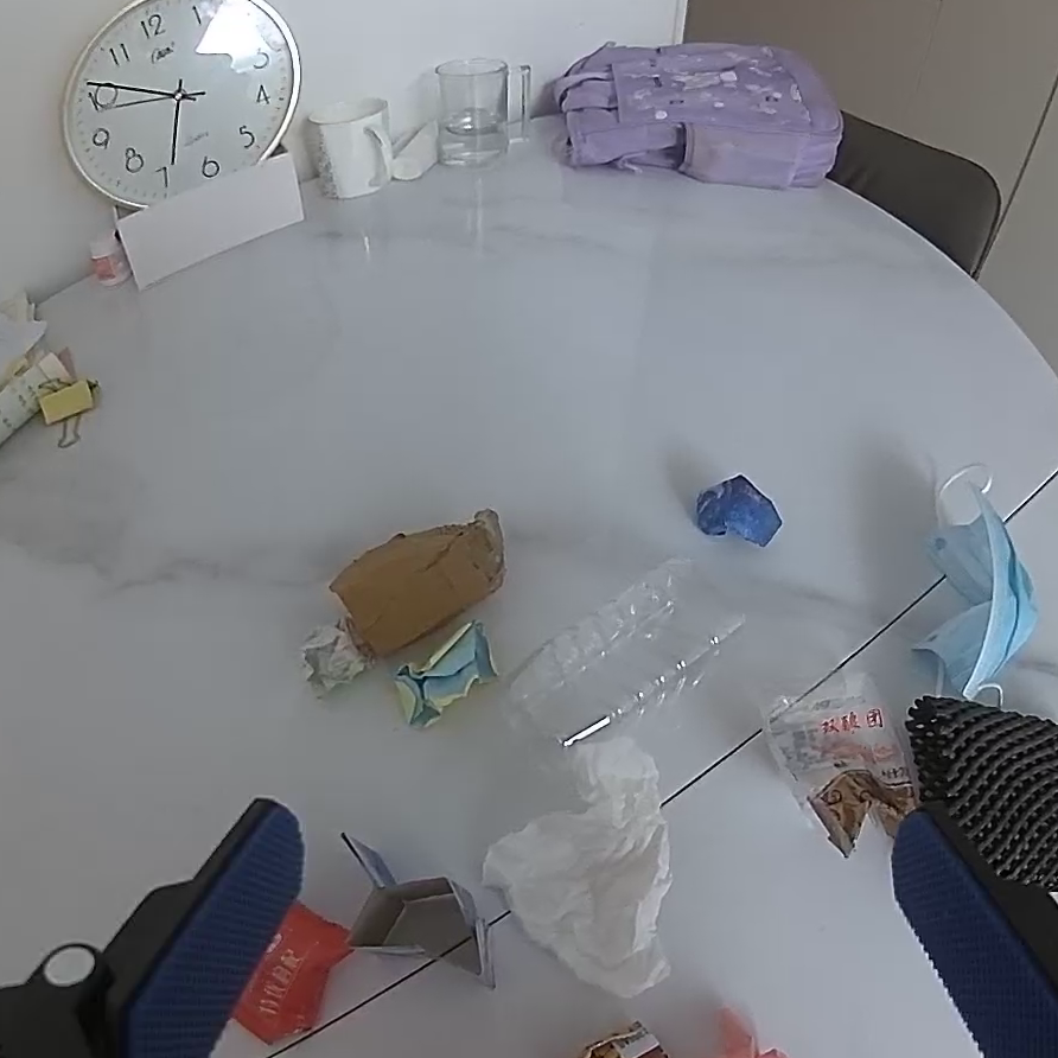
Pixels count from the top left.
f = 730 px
The estimated length of the brown wrapper at column 408, row 586 is 9.2 centimetres.
The vector from the lilac bag at column 738, row 114 to the brown wrapper at column 408, row 586 has a length of 68.3 centimetres.
The brown wrapper at column 408, row 586 has a width of 5.3 centimetres.
